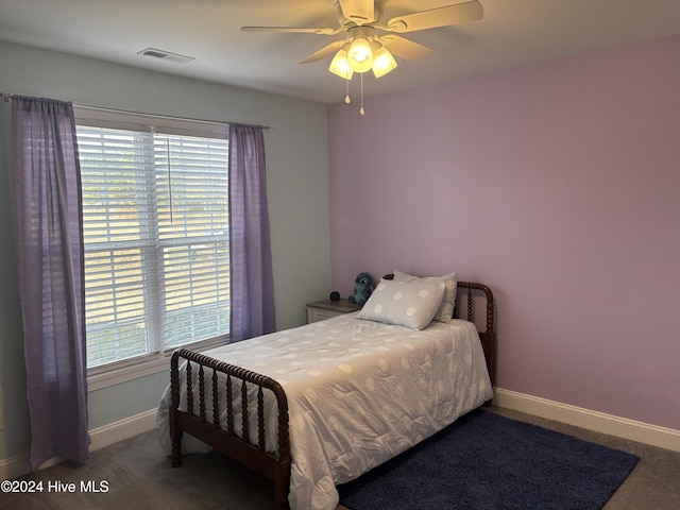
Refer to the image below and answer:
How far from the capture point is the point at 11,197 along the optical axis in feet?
9.27

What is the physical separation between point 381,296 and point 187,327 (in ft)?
4.63

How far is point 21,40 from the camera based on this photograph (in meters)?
2.75

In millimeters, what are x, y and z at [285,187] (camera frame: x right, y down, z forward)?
(-453, -558, 4293)

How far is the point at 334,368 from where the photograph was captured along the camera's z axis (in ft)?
8.83

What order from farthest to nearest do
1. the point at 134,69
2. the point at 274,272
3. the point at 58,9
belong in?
the point at 274,272, the point at 134,69, the point at 58,9

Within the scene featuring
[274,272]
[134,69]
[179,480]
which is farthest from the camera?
[274,272]

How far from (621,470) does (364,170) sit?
2.79 metres

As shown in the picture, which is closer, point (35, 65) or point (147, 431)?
point (35, 65)

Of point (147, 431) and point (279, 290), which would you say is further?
point (279, 290)

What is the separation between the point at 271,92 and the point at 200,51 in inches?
46.0

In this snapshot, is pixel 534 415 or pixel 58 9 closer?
pixel 58 9

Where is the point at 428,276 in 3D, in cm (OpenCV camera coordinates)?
(69, 17, 405)

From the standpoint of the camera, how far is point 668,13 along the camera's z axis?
249 centimetres

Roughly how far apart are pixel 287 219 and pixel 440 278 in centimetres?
139

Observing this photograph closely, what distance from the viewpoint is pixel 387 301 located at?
3668 millimetres

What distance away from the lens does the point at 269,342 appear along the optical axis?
3.23 meters

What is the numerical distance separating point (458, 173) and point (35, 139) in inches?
107

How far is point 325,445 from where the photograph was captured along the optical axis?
2.49 meters

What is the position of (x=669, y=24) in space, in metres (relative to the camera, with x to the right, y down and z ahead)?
(1.69, -1.18, 2.66)

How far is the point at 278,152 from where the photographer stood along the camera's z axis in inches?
167

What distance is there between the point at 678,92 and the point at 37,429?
4007 mm

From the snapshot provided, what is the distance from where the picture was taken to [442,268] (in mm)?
3977
